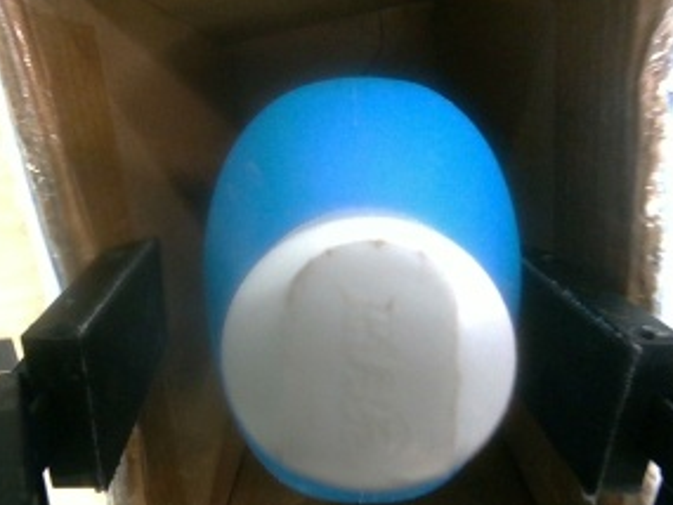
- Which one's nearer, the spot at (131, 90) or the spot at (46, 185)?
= spot at (46, 185)
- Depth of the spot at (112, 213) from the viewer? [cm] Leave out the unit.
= 8.6
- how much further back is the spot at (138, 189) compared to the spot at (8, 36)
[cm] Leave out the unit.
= 4.3
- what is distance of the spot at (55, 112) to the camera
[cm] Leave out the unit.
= 8.4
